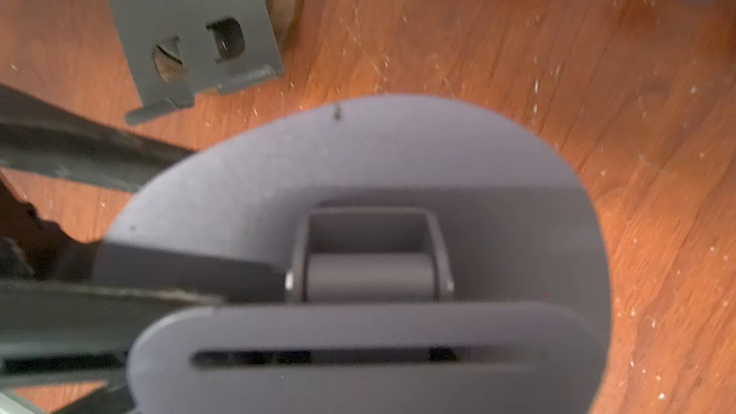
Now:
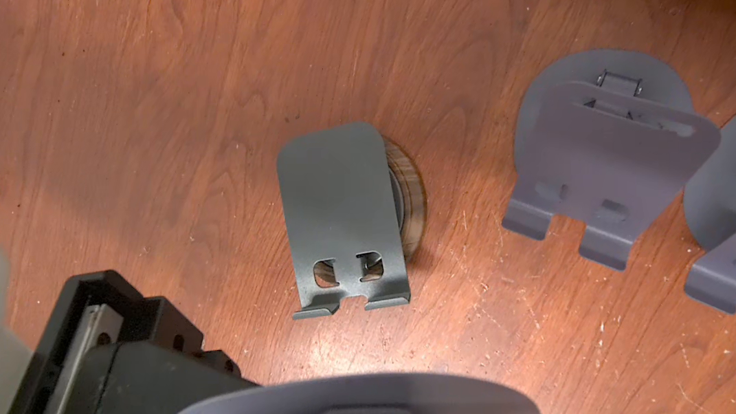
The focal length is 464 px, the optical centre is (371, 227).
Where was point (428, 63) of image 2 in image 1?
out of view
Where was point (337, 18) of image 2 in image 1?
out of view
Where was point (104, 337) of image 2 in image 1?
moved
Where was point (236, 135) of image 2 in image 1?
out of view
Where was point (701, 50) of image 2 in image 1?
out of view
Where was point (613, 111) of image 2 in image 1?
out of view
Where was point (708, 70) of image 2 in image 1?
out of view
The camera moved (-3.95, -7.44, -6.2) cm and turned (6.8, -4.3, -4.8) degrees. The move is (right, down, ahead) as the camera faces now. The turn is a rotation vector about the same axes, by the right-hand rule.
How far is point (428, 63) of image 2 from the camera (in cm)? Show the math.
In image 1: out of view, so can't triangulate
Depth ~ 27.4 cm
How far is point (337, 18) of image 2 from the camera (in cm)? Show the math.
In image 1: out of view, so can't triangulate
Depth ~ 29.2 cm
